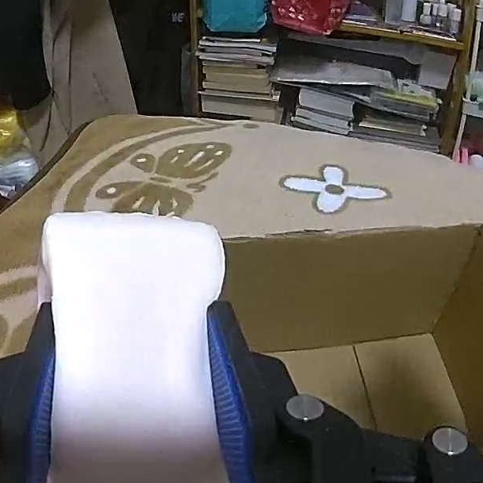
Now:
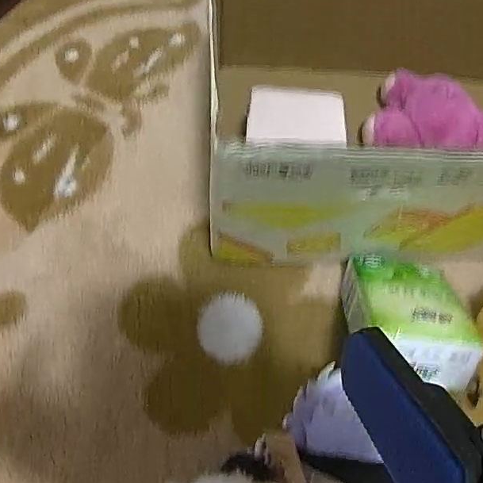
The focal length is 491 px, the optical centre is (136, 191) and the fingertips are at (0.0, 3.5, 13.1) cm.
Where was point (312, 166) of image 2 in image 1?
out of view
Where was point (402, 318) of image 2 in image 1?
out of view
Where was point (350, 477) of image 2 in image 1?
out of view
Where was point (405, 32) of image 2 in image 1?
[316, 308]
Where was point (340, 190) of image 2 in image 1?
out of view
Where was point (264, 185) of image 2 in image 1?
out of view
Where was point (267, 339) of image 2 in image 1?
out of view
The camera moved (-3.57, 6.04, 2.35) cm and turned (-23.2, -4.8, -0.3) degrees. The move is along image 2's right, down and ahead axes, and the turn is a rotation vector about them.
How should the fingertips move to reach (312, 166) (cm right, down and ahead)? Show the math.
Same point in image 1: out of view, so can't triangulate
Depth by eye ≈ 16.6 cm
Right of the camera ≈ 6.3 cm
Down from the camera ≈ -0.9 cm
Offset = (right, down, depth) − fingertips = (6.3, -0.9, 16.6) − (0.0, 3.5, 13.1) = (6.3, -4.4, 3.5) cm
Would the fingertips close on that exact spot? no
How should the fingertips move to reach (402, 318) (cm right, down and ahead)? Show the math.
Same point in image 1: out of view, so can't triangulate
Depth by eye ≈ 16.7 cm
Right of the camera ≈ 10.4 cm
Down from the camera ≈ 4.9 cm
Offset = (right, down, depth) − fingertips = (10.4, 4.9, 16.7) − (0.0, 3.5, 13.1) = (10.4, 1.4, 3.6) cm
Would the fingertips close on that exact spot? no
